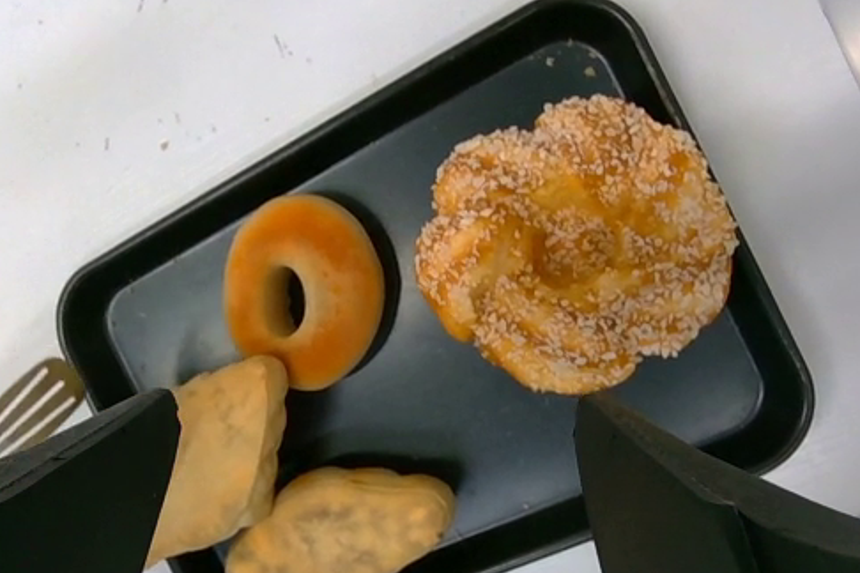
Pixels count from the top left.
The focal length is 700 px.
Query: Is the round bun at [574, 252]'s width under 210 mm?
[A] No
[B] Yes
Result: [B]
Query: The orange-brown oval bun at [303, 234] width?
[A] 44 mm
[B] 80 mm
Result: [B]
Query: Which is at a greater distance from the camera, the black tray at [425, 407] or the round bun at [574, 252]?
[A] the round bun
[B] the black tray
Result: [B]
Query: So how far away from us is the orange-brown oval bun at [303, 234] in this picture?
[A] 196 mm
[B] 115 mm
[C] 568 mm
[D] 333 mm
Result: [D]
